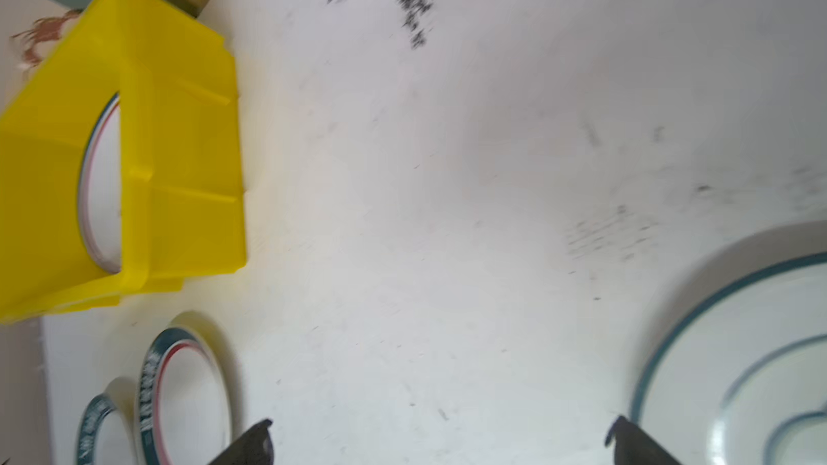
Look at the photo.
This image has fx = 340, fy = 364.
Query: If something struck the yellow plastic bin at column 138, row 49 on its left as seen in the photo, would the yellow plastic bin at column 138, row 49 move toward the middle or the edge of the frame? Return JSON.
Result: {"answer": "the middle"}
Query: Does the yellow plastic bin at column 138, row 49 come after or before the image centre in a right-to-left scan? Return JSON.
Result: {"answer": "after"}
